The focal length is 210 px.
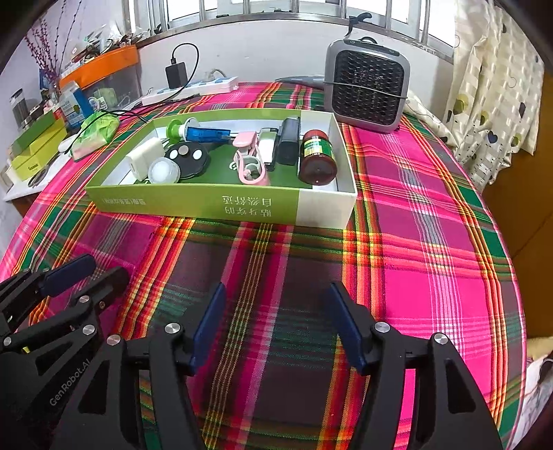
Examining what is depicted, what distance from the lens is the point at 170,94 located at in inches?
15.16

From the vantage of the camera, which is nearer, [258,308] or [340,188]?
[258,308]

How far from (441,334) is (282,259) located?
103 mm

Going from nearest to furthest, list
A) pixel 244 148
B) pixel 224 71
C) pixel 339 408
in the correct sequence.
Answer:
pixel 339 408
pixel 244 148
pixel 224 71

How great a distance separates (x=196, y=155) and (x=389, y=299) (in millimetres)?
200

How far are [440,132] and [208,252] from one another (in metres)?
0.560

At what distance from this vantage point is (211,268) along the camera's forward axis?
0.133 meters

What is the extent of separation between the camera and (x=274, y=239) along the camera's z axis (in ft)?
0.480

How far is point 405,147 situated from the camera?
0.784 ft

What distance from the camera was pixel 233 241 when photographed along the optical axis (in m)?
0.145

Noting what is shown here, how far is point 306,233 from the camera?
14.9cm

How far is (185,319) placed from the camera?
0.078 meters

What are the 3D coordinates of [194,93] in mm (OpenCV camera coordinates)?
(-184, -317, 385)

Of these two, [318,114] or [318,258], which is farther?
[318,114]

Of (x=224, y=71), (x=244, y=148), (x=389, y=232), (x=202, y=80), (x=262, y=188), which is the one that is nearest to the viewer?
(x=262, y=188)

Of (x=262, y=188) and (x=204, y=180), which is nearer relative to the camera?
(x=262, y=188)

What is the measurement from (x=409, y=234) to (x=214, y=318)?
0.153m

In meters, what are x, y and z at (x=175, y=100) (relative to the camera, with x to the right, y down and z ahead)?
(-0.237, -0.313, 0.394)

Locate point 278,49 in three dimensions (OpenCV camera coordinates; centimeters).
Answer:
(0.9, -52.6, 44.5)

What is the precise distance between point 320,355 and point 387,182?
0.553ft

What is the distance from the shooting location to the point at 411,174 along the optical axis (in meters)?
0.199

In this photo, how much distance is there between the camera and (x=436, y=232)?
0.485 ft

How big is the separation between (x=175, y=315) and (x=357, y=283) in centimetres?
11.5
